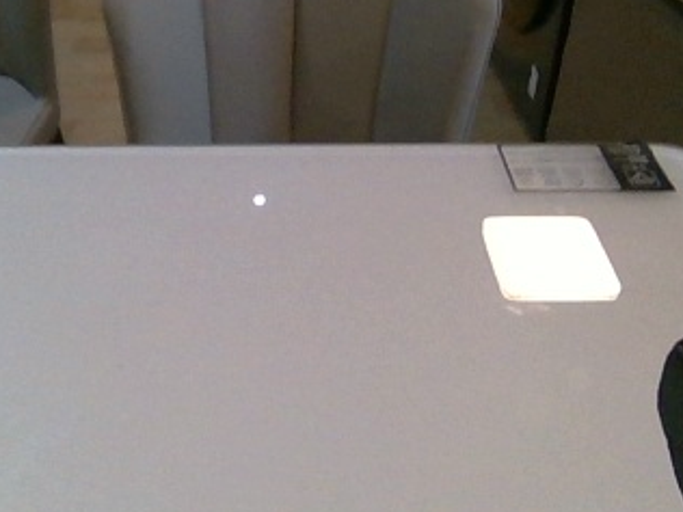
### Going by depth from the camera, is the spot at [368, 327] the nearer one relative to the spot at [394, 65]?
1. Yes 2. No
1. Yes

### Going by depth from the camera, is the spot at [467, 217] the nearer one relative to the spot at [284, 44]?
1. No 2. Yes
2. Yes

### Going by depth from the camera, is the spot at [305, 361] the nearer one relative to the spot at [517, 171]?
1. No 2. Yes
2. Yes

### Give me the depth of the spot at [141, 35].
1. 63 cm 2. 95 cm
2. 95 cm

### Using depth, how far is the spot at [394, 65] from the spot at [284, 44]?
1. 7 cm 2. 14 cm 3. 25 cm 4. 45 cm
2. 14 cm

### what's the real distance the spot at [305, 361] to the spot at [467, 217]
1. 15 cm 2. 22 cm
2. 22 cm

